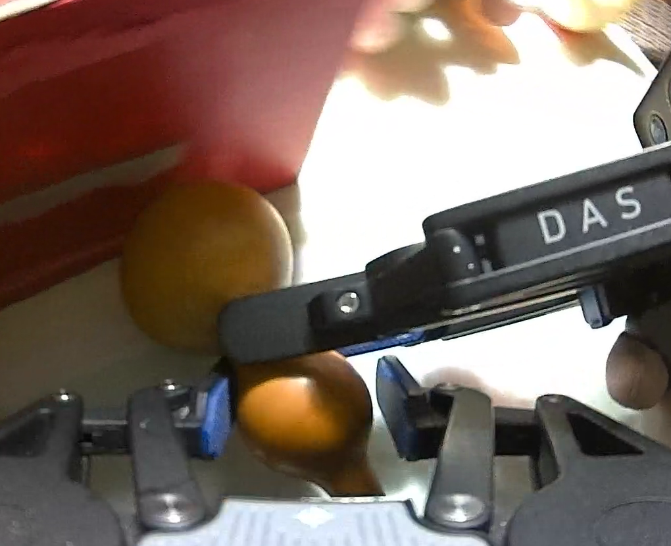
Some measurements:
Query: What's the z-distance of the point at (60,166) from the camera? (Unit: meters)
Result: 0.126 meters
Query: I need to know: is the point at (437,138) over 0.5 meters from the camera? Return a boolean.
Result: false
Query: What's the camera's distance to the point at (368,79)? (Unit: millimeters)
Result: 269 millimeters
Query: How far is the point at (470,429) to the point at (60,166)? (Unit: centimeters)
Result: 12.8 centimeters
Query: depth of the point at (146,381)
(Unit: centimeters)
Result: 17.2 centimeters
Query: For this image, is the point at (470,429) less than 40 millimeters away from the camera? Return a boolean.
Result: false
